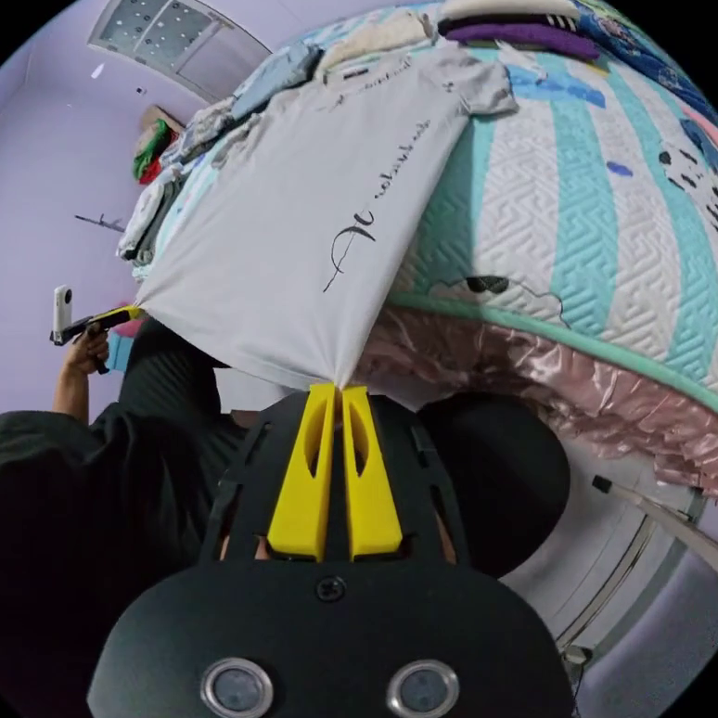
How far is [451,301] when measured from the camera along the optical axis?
0.232 m

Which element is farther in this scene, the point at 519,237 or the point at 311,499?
the point at 519,237

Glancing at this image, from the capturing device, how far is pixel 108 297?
1.648m

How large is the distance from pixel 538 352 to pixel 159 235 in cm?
90.7

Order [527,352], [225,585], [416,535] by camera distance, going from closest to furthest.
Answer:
[225,585]
[416,535]
[527,352]

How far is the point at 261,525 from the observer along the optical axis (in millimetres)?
55

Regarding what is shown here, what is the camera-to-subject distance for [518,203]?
0.599 ft

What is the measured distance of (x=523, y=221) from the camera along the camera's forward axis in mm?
180

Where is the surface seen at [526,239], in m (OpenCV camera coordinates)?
(0.136, -0.099, 0.179)

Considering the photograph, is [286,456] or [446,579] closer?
[446,579]

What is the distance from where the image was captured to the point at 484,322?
229mm

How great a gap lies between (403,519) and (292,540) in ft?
0.095

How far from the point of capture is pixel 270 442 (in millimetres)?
81

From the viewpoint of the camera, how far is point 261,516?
57 millimetres

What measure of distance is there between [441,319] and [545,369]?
12.1 centimetres

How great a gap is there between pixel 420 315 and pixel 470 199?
0.124 metres

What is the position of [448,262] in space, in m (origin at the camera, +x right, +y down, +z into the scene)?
(0.080, -0.086, 0.221)

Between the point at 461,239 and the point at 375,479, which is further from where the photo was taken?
the point at 461,239

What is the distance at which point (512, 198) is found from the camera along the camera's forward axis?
7.29 inches

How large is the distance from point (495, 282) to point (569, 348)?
8.7 centimetres

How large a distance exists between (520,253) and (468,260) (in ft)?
0.147

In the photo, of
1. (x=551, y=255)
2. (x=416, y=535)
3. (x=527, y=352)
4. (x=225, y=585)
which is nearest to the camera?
(x=225, y=585)

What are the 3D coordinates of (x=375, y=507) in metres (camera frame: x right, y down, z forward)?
(0.005, 0.040, 0.063)
